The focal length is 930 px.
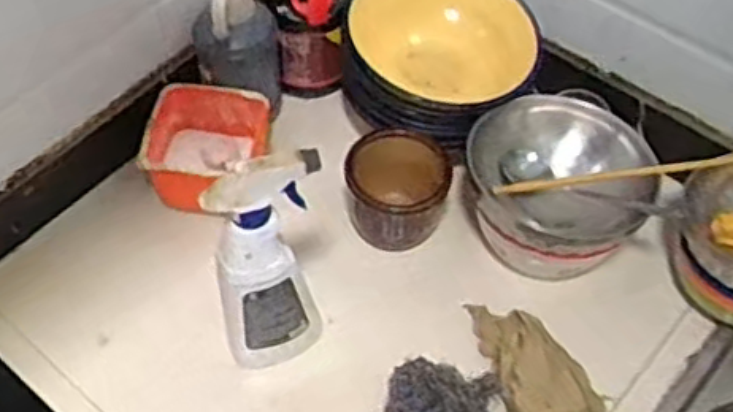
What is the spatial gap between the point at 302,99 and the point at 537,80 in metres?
0.26

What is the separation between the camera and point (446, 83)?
97.5 centimetres

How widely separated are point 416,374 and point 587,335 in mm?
214

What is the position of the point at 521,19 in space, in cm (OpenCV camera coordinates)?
(15.8, -19.3, 97.7)

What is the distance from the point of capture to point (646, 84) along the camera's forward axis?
96.2 cm

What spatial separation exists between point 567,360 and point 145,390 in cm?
37.9

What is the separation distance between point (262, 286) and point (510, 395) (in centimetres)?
25.2

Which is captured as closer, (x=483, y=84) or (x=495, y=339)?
(x=495, y=339)

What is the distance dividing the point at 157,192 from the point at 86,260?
0.324 feet

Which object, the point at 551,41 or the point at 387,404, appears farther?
the point at 551,41

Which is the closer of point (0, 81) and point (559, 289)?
point (0, 81)

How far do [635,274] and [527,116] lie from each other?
184mm

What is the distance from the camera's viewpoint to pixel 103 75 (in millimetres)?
888

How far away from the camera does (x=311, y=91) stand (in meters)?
1.04

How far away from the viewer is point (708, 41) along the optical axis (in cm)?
88.7

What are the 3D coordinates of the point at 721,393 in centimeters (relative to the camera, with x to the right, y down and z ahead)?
(32.7, 17.4, 90.2)

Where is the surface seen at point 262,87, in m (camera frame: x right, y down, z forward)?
(-0.107, -0.122, 0.952)

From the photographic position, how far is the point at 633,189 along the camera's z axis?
2.826 feet

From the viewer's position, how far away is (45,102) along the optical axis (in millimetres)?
871

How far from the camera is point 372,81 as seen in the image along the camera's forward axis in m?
0.91

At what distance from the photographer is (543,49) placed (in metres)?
1.02
